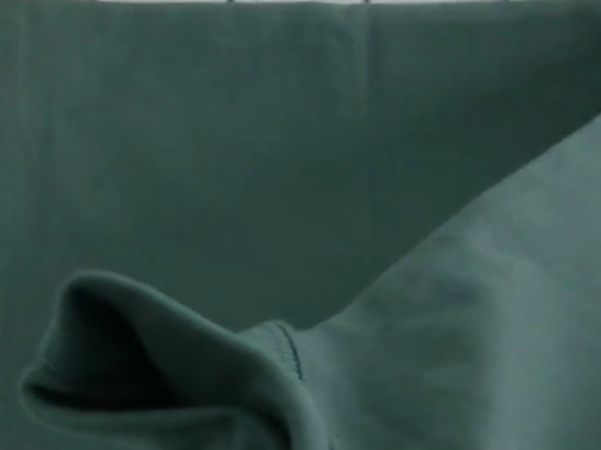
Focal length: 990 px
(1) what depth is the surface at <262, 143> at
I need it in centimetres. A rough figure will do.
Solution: Roughly 34 centimetres.
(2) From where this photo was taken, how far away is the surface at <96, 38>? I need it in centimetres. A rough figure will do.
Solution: Roughly 34 centimetres.
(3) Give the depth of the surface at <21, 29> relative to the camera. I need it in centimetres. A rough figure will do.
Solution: Roughly 34 centimetres.
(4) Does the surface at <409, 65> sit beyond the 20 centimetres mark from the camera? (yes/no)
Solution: Yes.
